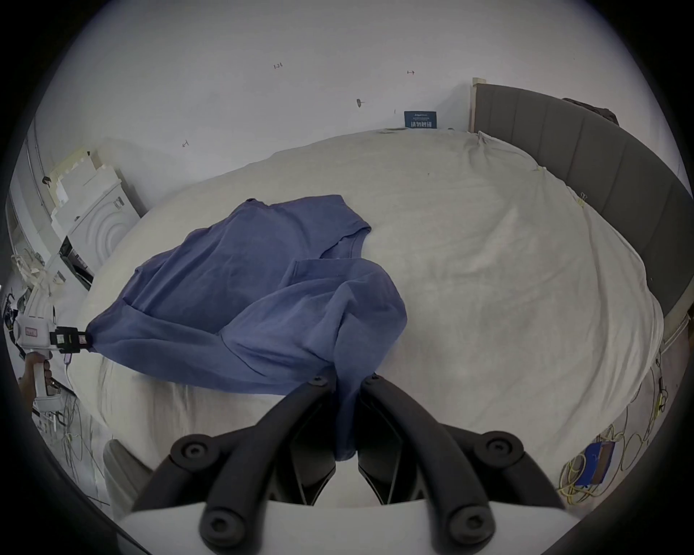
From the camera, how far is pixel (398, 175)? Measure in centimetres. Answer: approx. 45.2 centimeters
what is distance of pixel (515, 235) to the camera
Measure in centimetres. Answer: approx. 28.0 centimeters
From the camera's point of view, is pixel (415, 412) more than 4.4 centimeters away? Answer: yes
